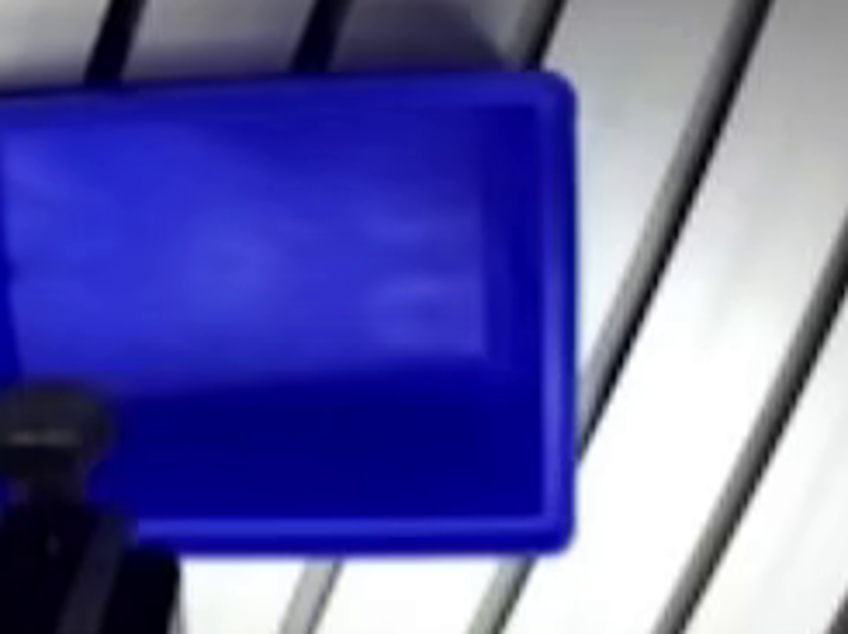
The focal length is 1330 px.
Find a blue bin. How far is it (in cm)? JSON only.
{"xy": [268, 254], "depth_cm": 34.4}
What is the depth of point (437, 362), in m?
0.350
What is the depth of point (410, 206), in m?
0.337
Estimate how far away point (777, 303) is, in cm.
33.5
